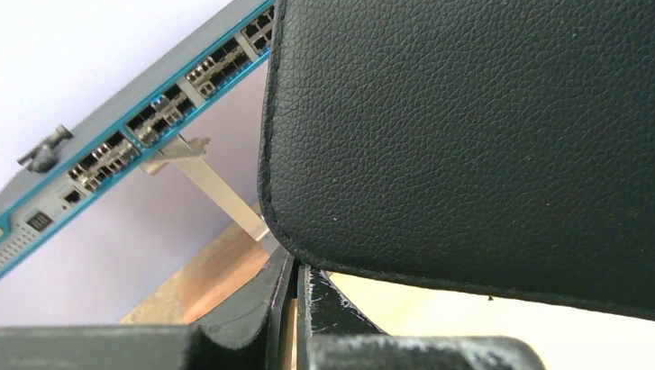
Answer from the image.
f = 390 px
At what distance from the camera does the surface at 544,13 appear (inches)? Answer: 4.1
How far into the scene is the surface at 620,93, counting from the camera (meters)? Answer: 0.102
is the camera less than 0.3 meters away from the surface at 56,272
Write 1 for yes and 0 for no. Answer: 0
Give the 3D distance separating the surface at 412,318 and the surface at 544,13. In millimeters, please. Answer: 375
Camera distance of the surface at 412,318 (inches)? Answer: 16.7
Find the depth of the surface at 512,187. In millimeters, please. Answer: 106
